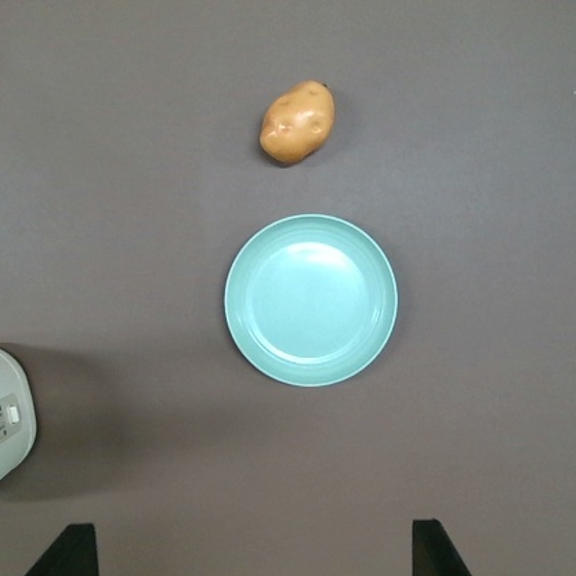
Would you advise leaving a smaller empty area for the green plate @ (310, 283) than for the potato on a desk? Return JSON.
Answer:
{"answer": "no"}
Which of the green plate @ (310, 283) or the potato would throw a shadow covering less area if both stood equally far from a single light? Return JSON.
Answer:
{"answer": "the potato"}
